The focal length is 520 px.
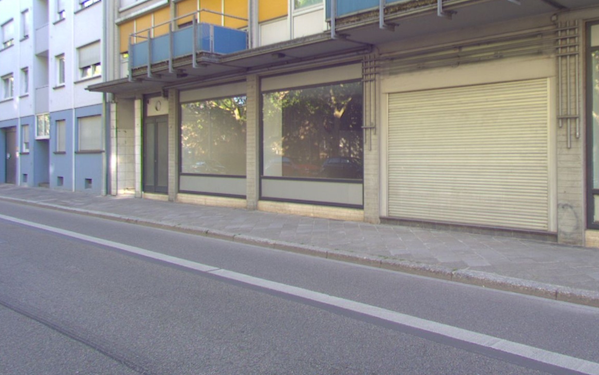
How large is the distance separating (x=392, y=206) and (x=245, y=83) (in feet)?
18.5

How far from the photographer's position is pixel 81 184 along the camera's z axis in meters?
21.6

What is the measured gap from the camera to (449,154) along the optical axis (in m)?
9.21

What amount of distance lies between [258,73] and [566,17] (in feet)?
24.9

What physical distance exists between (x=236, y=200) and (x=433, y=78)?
22.0 feet

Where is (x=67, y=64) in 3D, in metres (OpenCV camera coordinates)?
(-9.66, -5.02, 22.45)

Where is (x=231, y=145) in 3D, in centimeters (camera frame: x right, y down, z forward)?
(-224, -140, 1754)

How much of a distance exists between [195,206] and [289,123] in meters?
5.40

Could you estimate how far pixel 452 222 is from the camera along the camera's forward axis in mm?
9201

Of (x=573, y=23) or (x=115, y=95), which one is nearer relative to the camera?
(x=573, y=23)

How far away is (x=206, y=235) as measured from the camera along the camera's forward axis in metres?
10.8

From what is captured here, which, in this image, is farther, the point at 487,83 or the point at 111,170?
the point at 111,170

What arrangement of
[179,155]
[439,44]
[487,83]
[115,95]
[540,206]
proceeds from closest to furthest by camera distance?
1. [540,206]
2. [487,83]
3. [439,44]
4. [179,155]
5. [115,95]

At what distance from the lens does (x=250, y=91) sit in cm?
1327

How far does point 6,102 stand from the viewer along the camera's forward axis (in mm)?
29161

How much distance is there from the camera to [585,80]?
23.9 feet

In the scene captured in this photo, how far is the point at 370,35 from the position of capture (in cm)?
943

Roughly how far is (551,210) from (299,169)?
40.9ft

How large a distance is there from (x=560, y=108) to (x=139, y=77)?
11418 mm

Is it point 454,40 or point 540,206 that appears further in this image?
point 454,40

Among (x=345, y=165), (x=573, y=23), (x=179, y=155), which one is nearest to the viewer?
(x=573, y=23)

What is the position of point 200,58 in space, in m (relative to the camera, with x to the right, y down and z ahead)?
(-2.33, -2.97, 12.36)

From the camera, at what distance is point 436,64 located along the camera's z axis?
9.22m
